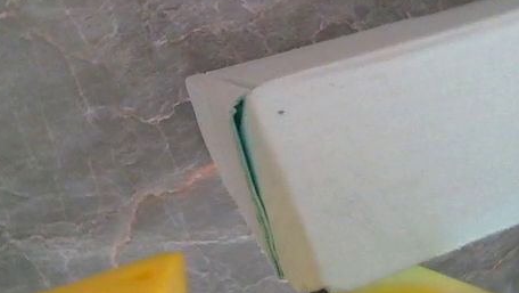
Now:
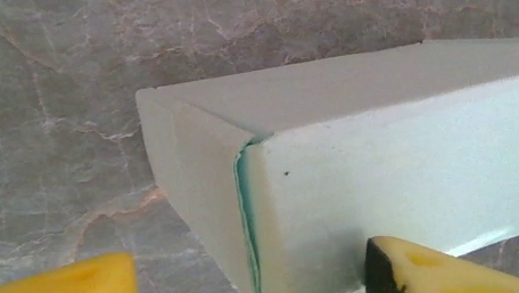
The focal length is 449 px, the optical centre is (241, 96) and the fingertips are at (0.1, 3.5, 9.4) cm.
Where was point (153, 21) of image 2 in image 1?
[176, 4]
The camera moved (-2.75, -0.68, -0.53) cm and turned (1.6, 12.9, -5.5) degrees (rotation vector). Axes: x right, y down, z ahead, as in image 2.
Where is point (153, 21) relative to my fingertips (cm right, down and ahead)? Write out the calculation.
Same point in image 1: (176, 4)
Lens distortion: small
With the camera's turn undone = (176, 4) rotated by (-1.6, -12.9, 5.5) degrees = (78, 1)
Disparity in x = 78 − 153 = -75 px
Pixels from centre = 78 − 241 = -163 px
Depth = (focal length × move right − pixels from centre × move ahead) ÷ disparity = (449 × (-2.75) − (-163) × (-0.53)) ÷ (-75) = (-1234.75 − 86.39) ÷ (-75) = -1321.14 ÷ (-75) = 17.6 cm
Right of the camera = (x − centre x) × depth ÷ focal length = (153 − 241) × 17.6 ÷ 449 = -3.4 cm
Down from the camera = (y − centre y) × depth ÷ focal length = (21 − 96) × 17.6 ÷ 449 = -2.9 cm
From the fingertips = (right, down, depth) − fingertips = (-3.4, -2.9, 17.6) − (0.1, 3.5, 9.4) = (-3.5, -6.4, 8.2) cm
Between the fingers? no
